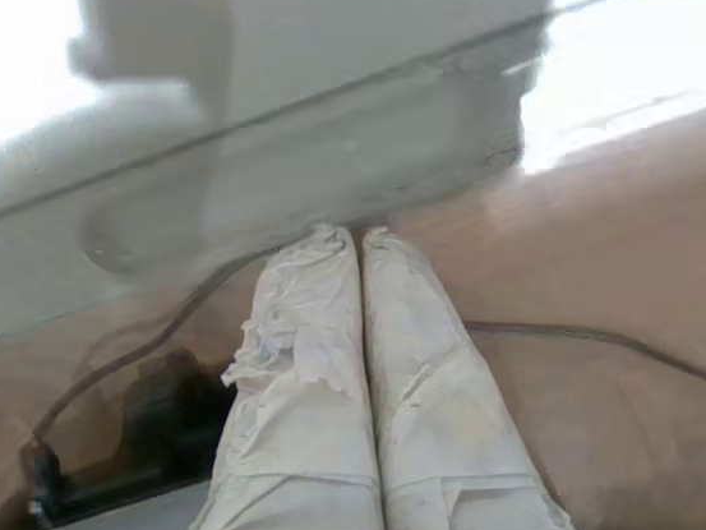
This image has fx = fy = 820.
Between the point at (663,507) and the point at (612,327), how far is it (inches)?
9.5 inches
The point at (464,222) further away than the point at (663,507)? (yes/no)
No
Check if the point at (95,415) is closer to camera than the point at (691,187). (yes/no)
No
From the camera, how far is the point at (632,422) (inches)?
31.9 inches
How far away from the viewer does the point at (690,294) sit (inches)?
29.3 inches
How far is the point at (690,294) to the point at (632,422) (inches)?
5.7 inches
